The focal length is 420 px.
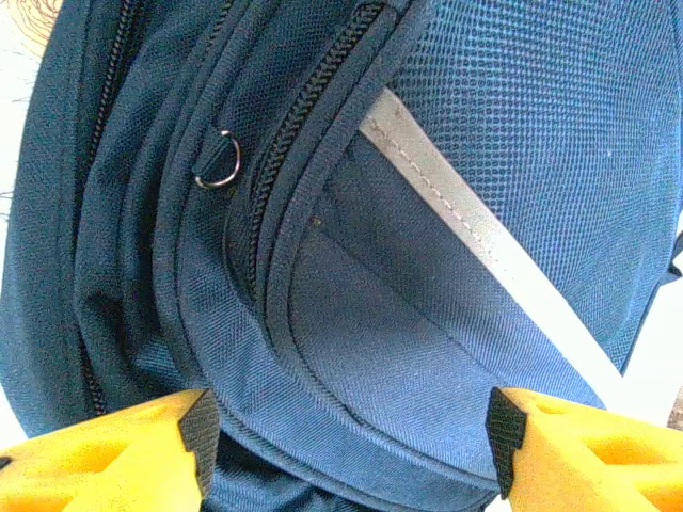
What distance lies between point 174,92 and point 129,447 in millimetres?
81

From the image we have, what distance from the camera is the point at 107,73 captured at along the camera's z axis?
0.349 ft

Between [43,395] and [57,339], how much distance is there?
1.9 cm

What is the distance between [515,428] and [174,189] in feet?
0.30

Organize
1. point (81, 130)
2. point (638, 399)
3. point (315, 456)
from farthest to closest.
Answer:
point (638, 399)
point (315, 456)
point (81, 130)

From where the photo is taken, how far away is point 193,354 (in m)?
0.11

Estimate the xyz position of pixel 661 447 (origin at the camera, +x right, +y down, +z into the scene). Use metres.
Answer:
(0.049, 0.030, 0.064)

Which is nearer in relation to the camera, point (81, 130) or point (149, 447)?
point (149, 447)

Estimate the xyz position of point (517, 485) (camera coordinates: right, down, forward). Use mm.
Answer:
(33, 44, 79)

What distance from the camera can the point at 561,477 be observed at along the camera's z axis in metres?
0.06

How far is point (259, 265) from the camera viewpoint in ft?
0.34

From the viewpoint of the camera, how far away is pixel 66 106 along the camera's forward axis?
0.10 m

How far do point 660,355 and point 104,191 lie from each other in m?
0.61

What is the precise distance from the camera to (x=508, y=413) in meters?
0.08

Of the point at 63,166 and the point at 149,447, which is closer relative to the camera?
the point at 149,447

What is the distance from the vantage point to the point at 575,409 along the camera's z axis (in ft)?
0.25

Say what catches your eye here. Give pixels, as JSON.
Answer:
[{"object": "metal ring", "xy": [219, 162]}]

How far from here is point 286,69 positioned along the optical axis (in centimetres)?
9.7
